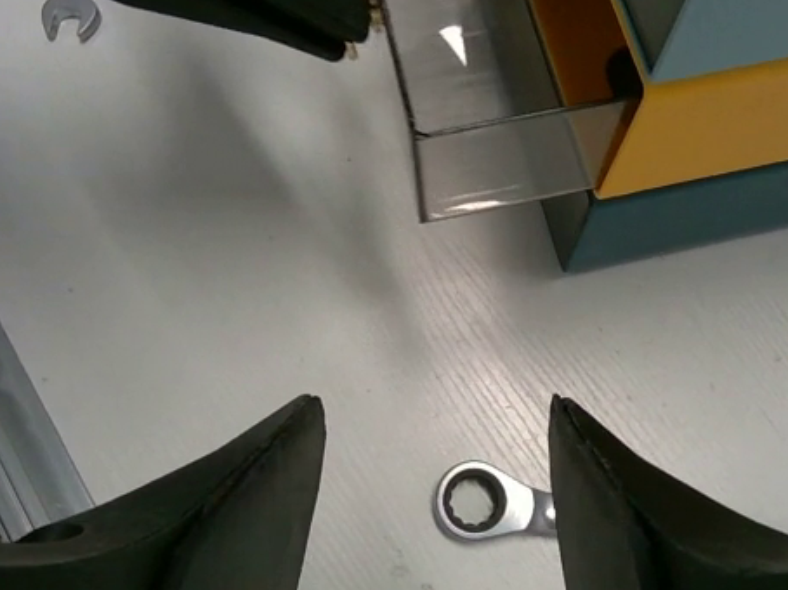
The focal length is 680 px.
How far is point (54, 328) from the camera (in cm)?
33.3
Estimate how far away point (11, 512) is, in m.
0.305
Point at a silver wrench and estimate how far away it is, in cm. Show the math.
Pixel: (72, 2)
Edges: (42, 7), (97, 10)
Size in the image = √((97 − 42)² + (10 − 7)²) = 55 px
True size ≈ 3.2 cm
Distance = focal length × true size ÷ size in the image = 680 × 3.2 ÷ 55 = 39.6 cm
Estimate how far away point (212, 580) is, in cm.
8.5
